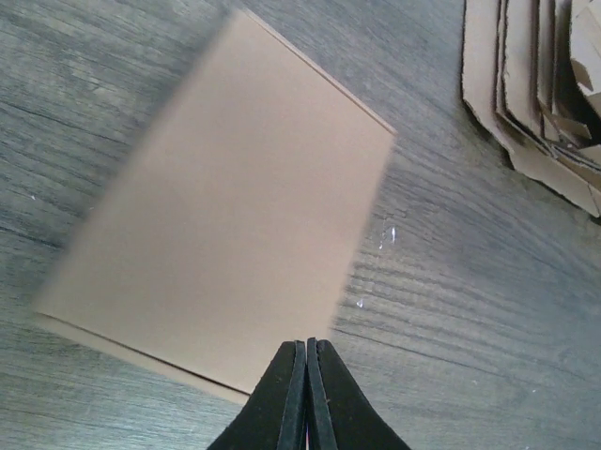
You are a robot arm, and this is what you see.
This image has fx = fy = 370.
1. between the surface at x=274, y=40 and the surface at x=503, y=401 which is further from camera
The surface at x=503, y=401.
2. How far away does the surface at x=439, y=337 sit from the point where this was shot?
29.2 centimeters.
3. Could you tell me how far apart the surface at x=103, y=181 and the surface at x=205, y=357 really are?
10.9 centimeters.
4. At what distance from the camera does the surface at x=510, y=230 appear?
36.5 centimeters.
5. From where the camera stands, is the surface at x=376, y=318 or the surface at x=103, y=181 closer?
The surface at x=103, y=181.
6. depth of the surface at x=205, y=357
19.8 centimeters.
